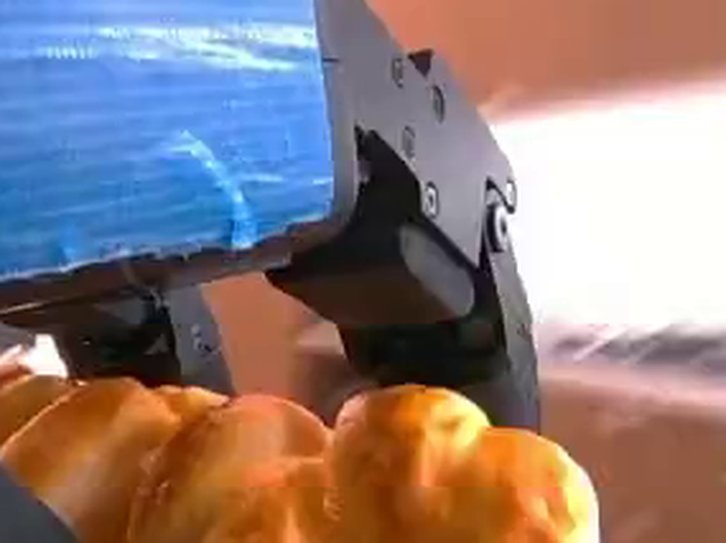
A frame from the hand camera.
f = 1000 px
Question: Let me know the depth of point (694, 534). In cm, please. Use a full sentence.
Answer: Along the camera's viewing axis, point (694, 534) is 220.0 centimeters out.

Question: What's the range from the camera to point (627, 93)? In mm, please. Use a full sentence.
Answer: Relative to the camera, point (627, 93) sits at a depth of 2636 millimeters.

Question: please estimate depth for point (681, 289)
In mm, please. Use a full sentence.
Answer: Seen from the camera, point (681, 289) lies at a depth of 2456 millimeters.

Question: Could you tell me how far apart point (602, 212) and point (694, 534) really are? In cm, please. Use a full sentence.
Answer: The direct distance between point (602, 212) and point (694, 534) works out to 89.6 centimeters.

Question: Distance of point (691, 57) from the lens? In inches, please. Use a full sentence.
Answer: Point (691, 57) has a depth from the camera of 96.7 inches.

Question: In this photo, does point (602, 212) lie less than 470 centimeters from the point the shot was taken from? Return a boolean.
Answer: True

